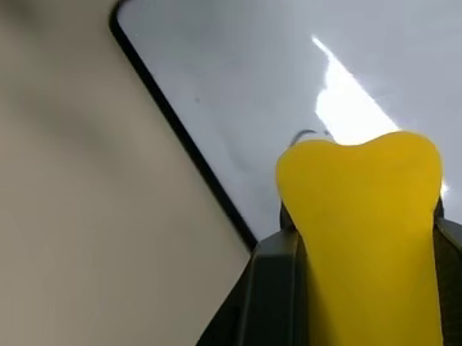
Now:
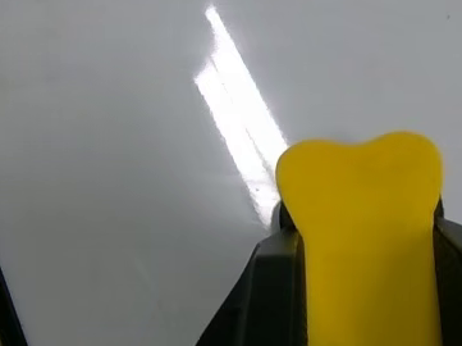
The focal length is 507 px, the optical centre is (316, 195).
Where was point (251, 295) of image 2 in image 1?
on the gripper
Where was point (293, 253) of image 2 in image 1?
on the gripper
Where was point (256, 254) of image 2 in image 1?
on the gripper
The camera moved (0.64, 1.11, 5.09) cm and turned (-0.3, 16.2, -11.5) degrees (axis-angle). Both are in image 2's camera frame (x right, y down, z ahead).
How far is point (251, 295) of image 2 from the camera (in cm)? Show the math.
Match in image 1: it moves with the camera, so can't triangulate
Estimated depth ≈ 7.2 cm
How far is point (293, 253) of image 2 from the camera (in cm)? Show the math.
Match in image 1: it moves with the camera, so can't triangulate
Estimated depth ≈ 8.2 cm
